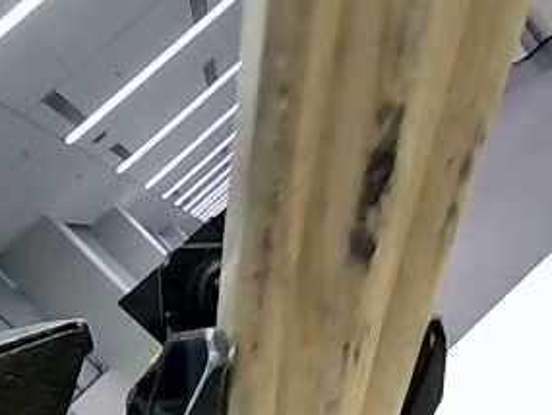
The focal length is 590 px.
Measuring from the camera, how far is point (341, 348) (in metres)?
0.13

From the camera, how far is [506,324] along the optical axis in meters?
0.65

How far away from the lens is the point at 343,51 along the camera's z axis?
0.12 meters

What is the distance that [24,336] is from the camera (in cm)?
8.8

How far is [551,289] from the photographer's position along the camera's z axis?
0.64 metres

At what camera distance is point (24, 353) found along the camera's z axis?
85mm

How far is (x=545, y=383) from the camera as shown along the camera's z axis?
1.612 ft

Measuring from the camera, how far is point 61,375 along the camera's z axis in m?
0.09
